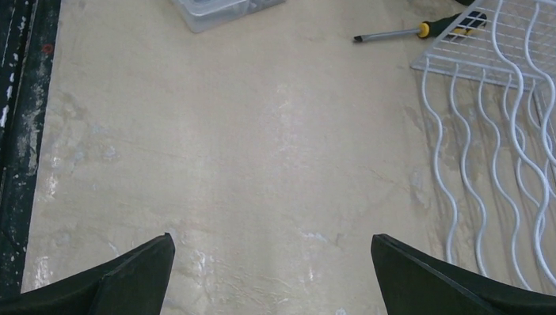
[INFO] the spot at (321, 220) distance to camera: 32.7 cm
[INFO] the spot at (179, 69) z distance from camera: 33.9 cm
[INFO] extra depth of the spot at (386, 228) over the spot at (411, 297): 23.8 cm
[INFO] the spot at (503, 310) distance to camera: 6.3 cm
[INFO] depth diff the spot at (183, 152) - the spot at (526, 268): -5.5 cm
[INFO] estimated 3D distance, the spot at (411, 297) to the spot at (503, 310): 4.3 cm
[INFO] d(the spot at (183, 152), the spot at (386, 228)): 21.0 cm
